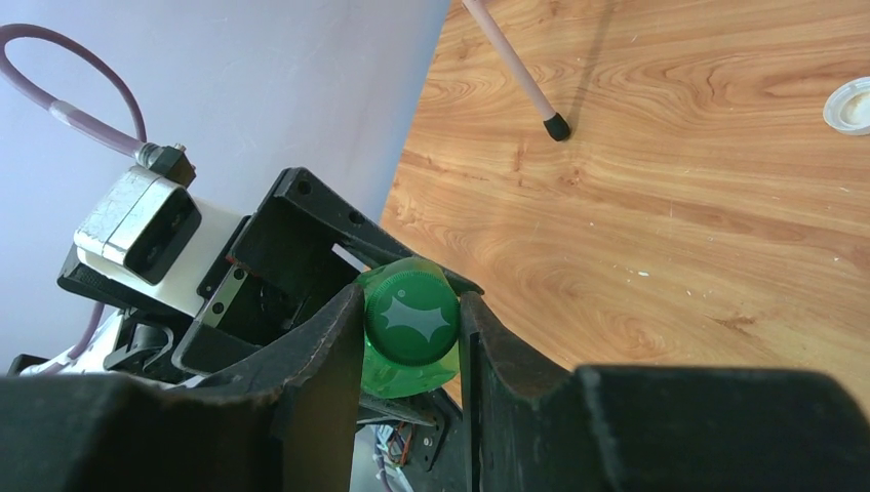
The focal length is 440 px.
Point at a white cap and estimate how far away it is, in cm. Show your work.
Position in the image: (846, 107)
Opposite edges: (846, 84), (846, 133)
Size in the image = 133 - 84 = 49 px
True size ≈ 2.8 cm
Depth = focal length * true size / size in the image = 440 * 2.8 / 49 = 25.1 cm
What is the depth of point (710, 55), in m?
0.333
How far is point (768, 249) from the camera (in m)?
0.272
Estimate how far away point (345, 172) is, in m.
0.765
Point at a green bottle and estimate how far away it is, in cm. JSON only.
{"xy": [411, 302], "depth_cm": 13.0}
